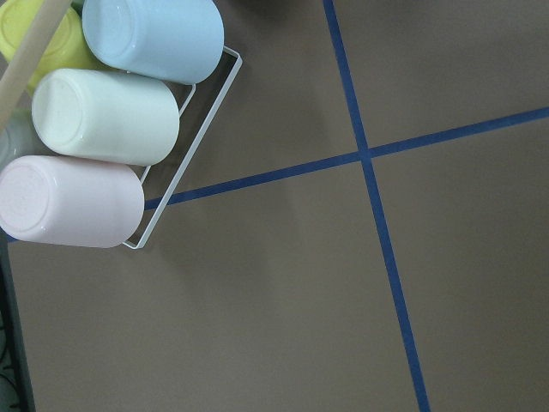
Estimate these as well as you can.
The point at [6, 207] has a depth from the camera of 270 millimeters.
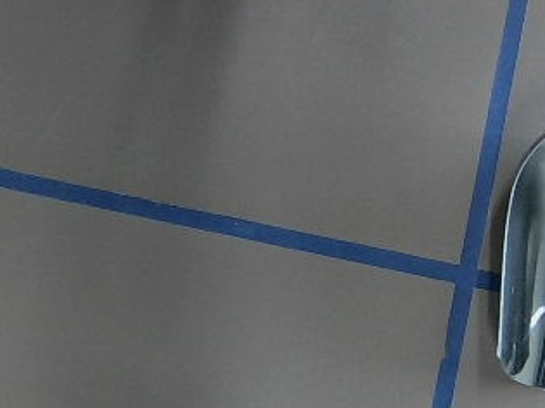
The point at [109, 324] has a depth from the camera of 426 millimeters.
